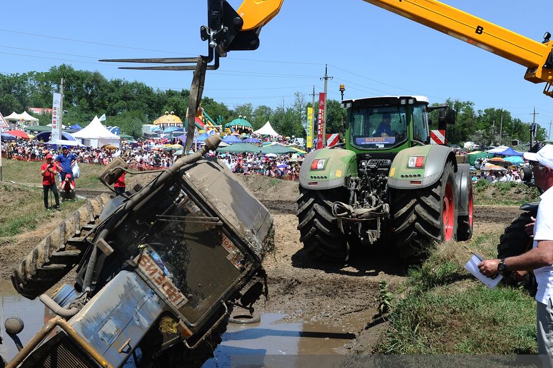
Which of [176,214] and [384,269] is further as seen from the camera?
[384,269]

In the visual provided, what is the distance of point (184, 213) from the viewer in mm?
5378

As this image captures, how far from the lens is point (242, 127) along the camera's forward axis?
54.0 metres

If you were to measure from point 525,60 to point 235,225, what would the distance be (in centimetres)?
506

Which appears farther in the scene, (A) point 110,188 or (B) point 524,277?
(B) point 524,277

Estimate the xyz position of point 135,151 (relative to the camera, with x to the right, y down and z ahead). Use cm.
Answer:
(-819, -190, 3779)

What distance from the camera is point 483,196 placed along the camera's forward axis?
22515mm

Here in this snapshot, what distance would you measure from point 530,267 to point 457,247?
17.4 feet

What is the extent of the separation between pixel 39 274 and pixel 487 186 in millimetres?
20645

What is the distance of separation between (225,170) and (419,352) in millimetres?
2308

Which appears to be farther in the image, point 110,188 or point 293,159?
point 293,159

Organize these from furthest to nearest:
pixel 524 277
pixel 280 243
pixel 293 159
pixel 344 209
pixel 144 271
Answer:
pixel 293 159 → pixel 280 243 → pixel 344 209 → pixel 524 277 → pixel 144 271

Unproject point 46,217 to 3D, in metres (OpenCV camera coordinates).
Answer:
(-5.02, 0.73, 14.12)

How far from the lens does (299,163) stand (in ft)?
101

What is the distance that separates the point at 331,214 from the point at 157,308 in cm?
513

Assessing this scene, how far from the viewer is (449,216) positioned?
36.2 ft

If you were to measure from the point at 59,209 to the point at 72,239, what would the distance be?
33.2ft

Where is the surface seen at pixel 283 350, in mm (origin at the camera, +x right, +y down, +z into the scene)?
(76, 1930, 7639)

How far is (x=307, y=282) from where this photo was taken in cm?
1017

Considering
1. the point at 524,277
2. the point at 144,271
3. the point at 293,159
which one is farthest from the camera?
the point at 293,159

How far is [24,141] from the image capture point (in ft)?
135

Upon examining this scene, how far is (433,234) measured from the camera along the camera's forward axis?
9564mm

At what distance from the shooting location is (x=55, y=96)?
29.2 m
